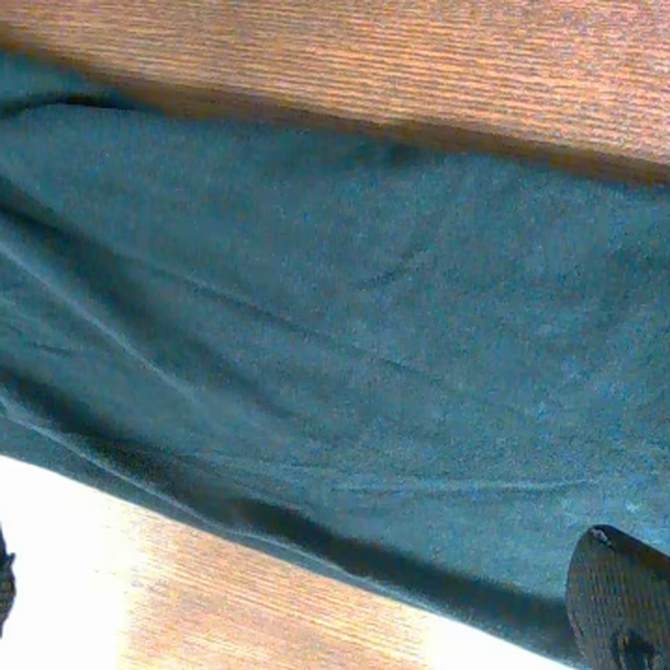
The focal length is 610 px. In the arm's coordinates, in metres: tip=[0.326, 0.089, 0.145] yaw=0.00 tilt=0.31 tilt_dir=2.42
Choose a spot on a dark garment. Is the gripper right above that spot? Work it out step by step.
Dark garment: pixel (396, 355)
Spot straight below the gripper: (383, 340)
Gap right in the image ~ 0.005 m
Gap up in the image ~ -0.006 m
Image right, in the arm's axes = (cos(yaw), sin(yaw)) = (cos(0.00), sin(0.00)) = (1.000, 0.000)
Image up, in the arm's axes = (-sin(yaw), cos(yaw)) = (0.000, 1.000)
Move = gap right * image right + gap up * image up = 0.005 * (1.000, 0.000) + (-0.006) * (0.000, 1.000) = (0.005, -0.006) m
New position = tip + move = (0.326, 0.089) + (0.005, -0.006) = (0.331, 0.083) m
Length of the move = sqrt(0.005**2 + (-0.006)**2) = 0.008 m
Lined up (within 0.02 m)? 0.008 < 0.02, so yes
